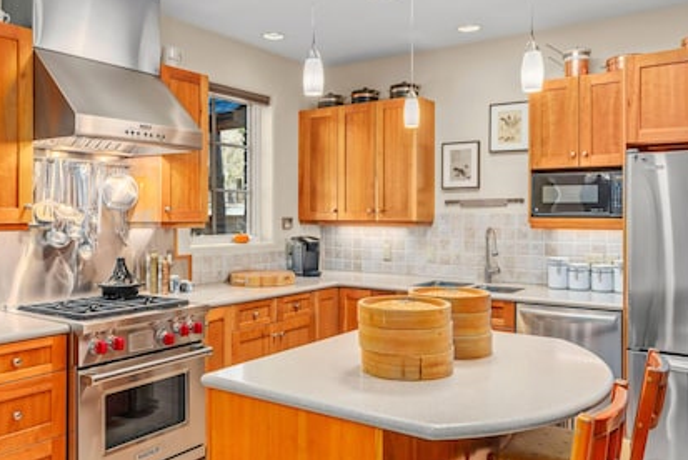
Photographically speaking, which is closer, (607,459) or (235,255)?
(607,459)

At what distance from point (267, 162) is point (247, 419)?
3474 millimetres

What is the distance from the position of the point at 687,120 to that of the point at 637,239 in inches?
26.9

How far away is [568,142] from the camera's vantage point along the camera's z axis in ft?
13.0

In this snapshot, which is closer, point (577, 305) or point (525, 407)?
point (525, 407)

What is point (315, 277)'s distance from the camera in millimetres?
4875

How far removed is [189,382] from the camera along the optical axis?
3324 millimetres

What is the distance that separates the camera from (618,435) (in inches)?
63.2

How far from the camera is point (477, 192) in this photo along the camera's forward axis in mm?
4712

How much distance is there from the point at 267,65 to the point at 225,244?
149 cm

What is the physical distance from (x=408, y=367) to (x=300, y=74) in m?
3.94

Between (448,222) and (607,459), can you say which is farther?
(448,222)

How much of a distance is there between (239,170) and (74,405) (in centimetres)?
254

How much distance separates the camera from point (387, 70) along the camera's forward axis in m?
5.15

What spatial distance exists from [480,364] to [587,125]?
2.48 meters

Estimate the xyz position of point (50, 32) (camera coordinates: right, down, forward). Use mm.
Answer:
(-1515, -1020, 3091)

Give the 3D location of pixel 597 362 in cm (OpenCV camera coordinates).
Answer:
(82, 43, 202)

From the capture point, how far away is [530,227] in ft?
14.4

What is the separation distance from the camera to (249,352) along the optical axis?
390cm

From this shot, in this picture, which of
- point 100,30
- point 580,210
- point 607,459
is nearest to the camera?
point 607,459

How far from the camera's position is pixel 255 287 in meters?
4.26

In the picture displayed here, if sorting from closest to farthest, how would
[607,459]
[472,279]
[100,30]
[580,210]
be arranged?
[607,459]
[100,30]
[580,210]
[472,279]

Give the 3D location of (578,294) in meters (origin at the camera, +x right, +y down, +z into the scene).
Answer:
(1.47, 0.40, 3.92)
